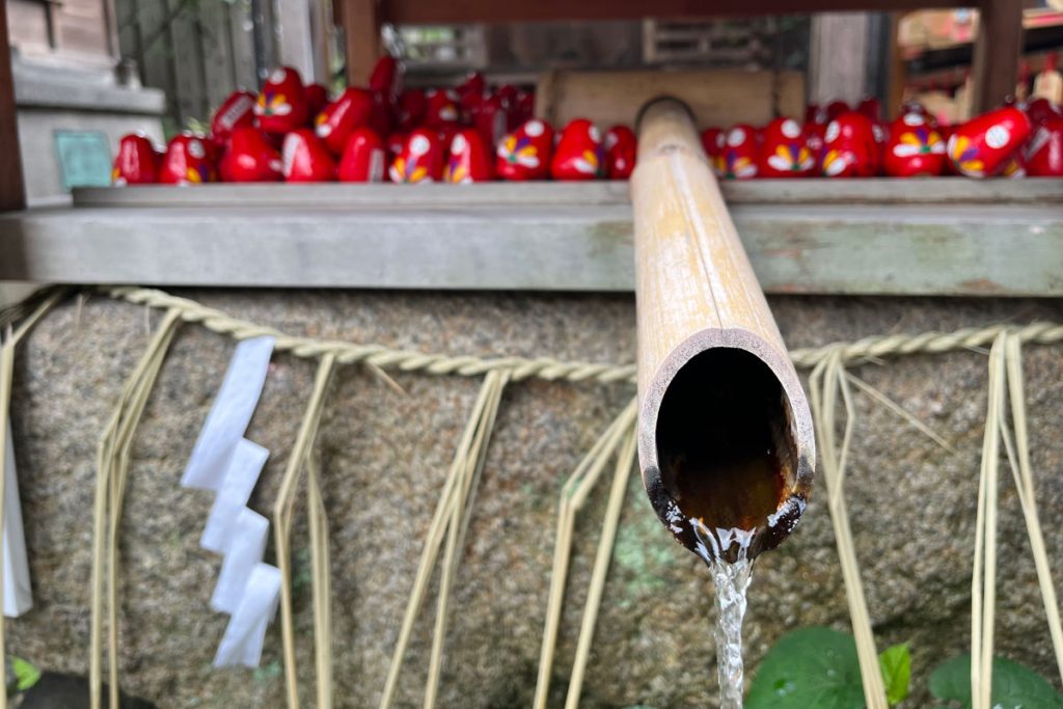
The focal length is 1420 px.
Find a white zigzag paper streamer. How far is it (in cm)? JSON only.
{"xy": [232, 510], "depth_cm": 109.8}
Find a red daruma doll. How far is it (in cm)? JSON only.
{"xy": [281, 102], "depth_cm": 138.8}
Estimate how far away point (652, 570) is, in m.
1.085
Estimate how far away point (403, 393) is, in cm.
109.4
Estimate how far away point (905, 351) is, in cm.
103.9
